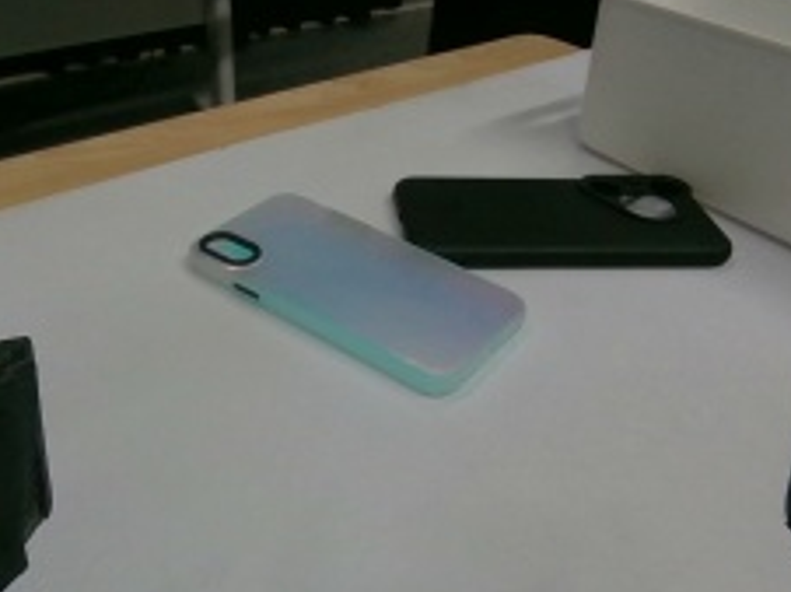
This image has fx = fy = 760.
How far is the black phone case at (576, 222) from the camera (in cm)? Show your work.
True size: about 16.3 cm
Edge pixels: (400, 222), (712, 222)
Apparent size = 712 - 400 = 312 px
Distance from the camera = focal length * true size / apparent size = 760 * 16.3 / 312 = 39.7 cm
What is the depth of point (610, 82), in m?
0.437
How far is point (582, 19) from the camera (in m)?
1.124
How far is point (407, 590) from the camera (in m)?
0.229
